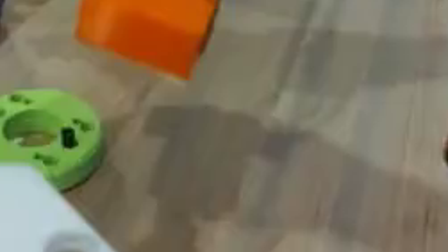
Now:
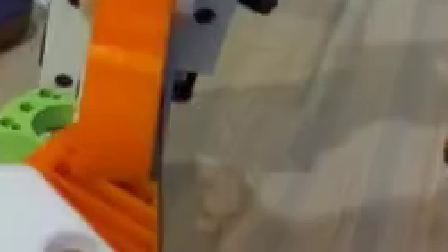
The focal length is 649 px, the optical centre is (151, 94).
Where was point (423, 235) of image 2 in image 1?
[396, 230]
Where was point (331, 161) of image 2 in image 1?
[304, 159]
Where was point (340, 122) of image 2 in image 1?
[312, 120]
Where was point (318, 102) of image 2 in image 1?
[290, 101]
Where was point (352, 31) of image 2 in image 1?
[322, 29]
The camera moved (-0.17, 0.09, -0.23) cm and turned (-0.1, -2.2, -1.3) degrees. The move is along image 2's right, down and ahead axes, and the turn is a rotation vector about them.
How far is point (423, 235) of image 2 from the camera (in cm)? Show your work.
In image 1: (396, 230)
Lens distortion: small
With the camera's turn undone = (396, 230) rotated by (0.1, 2.2, 1.3) degrees = (422, 237)
Disparity in y = 237 - 235 = 2 px, too small to triangulate
Depth by eye ~ 38.0 cm
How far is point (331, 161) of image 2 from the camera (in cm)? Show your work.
In image 1: (304, 159)
Lens distortion: small
With the camera's turn undone = (304, 159) rotated by (0.1, 2.2, 1.3) degrees = (329, 162)
Disparity in x = 329 - 331 = -2 px, too small to triangulate
Depth by eye ~ 42.9 cm
